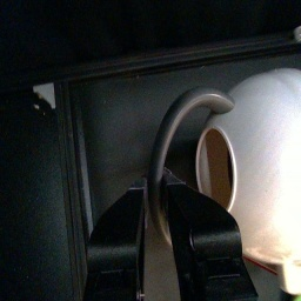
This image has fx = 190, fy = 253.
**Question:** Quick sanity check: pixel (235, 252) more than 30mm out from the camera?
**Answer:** Yes

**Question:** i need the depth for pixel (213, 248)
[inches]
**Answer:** Around 2.8in

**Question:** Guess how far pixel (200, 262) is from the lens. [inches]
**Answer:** Around 2.8in

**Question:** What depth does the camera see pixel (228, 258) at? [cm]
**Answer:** Around 7.2cm

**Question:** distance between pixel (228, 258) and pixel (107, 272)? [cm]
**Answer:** Around 4.7cm

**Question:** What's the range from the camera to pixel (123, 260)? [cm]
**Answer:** Around 7.0cm

